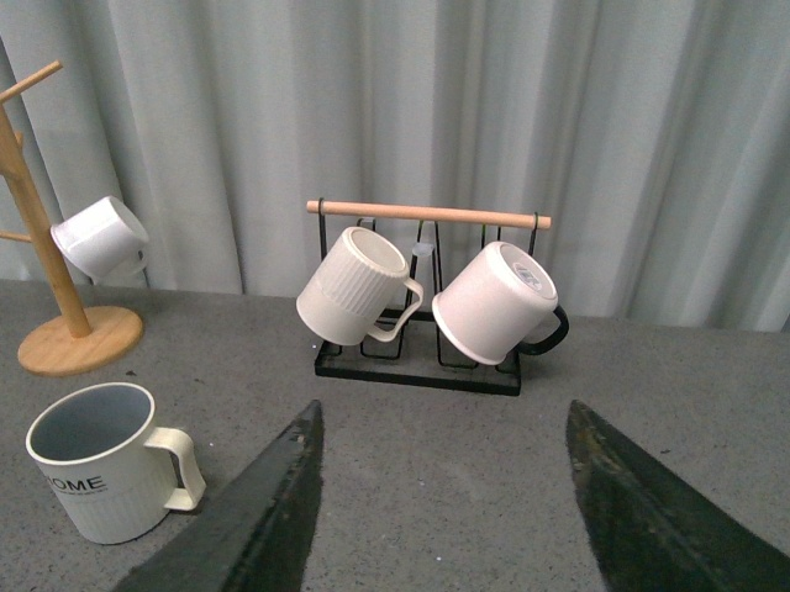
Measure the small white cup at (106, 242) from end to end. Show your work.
Physical size ≈ 8.3 cm
Edge pixels: (72, 262), (140, 223)
Size in pixels = √((140 − 72)² + (262 − 223)²) = 78 px
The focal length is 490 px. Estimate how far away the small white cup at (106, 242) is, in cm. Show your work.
Depth = focal length × physical size ÷ size in pixels = 490 × 8.3 ÷ 78 = 52.1 cm
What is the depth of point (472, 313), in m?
0.456
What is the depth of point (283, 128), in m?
0.576
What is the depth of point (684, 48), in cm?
50.3
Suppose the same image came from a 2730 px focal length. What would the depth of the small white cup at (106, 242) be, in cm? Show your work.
Depth = focal length × physical size ÷ size in pixels = 2730 × 8.3 ÷ 78 = 290.5 cm
